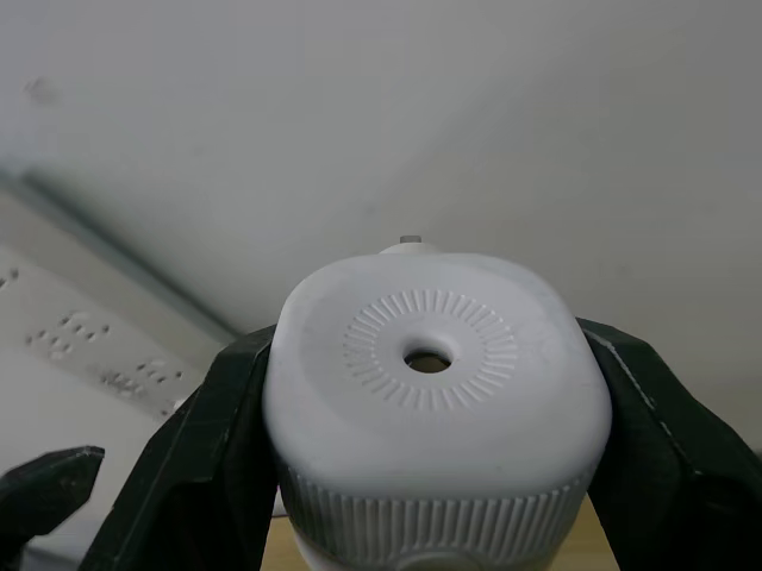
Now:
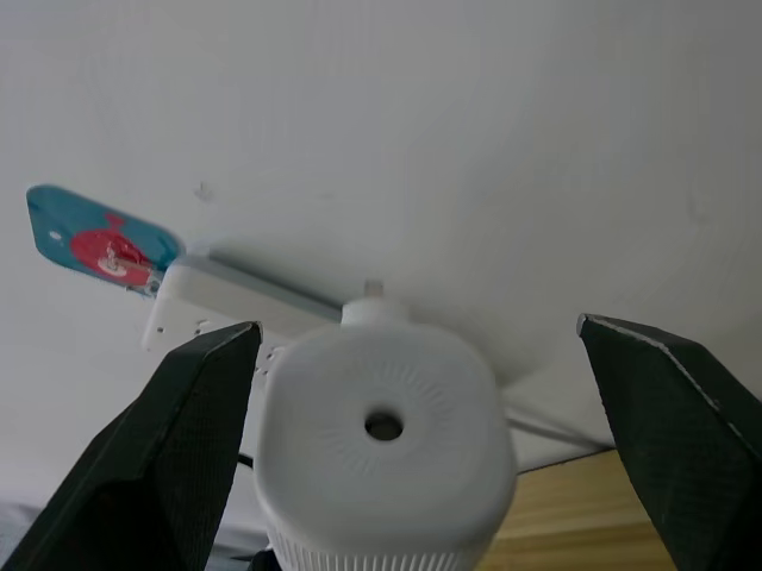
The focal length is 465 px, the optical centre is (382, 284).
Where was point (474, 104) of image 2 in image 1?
[432, 93]
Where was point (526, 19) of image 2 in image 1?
[512, 26]
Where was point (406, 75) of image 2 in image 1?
[376, 34]
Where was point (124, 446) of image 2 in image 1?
on the gripper
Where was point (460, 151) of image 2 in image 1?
[400, 139]
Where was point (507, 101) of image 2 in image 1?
[465, 103]
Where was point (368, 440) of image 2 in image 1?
moved
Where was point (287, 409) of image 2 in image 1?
moved
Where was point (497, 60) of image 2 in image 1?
[470, 56]
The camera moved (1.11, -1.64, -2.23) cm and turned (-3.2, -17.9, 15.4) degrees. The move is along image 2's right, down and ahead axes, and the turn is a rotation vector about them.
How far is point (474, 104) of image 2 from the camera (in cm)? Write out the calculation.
Match in image 1: (432, 93)
Lens distortion: small
Without the rotation = (432, 93) rotated by (3.2, 17.9, -15.4) degrees = (527, 20)
Parallax in y = 20 − 104 = -84 px
Pixels from centre = 20 − 284 = -264 px
Depth = (focal length × move down − pixels from centre × move ahead) / parallax = (465 × (-1.64) − (-264) × (-2.23)) / (-84) = (-762.6 − 588.72) / (-84) = -1351.32 / (-84) = 16.1 cm
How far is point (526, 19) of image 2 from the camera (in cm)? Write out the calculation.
Match in image 1: (512, 26)
Lens distortion: small
Without the rotation = (512, 26) rotated by (3.2, 17.9, -15.4) degrees = (601, -96)
Parallax in y = -96 − 19 = -115 px
Pixels from centre = -96 − 284 = -380 px
Depth = (focal length × move down − pixels from centre × move ahead) / parallax = (465 × (-1.64) − (-380) × (-2.23)) / (-115) = (-762.6 − 847.4) / (-115) = -1610 / (-115) = 14.0 cm
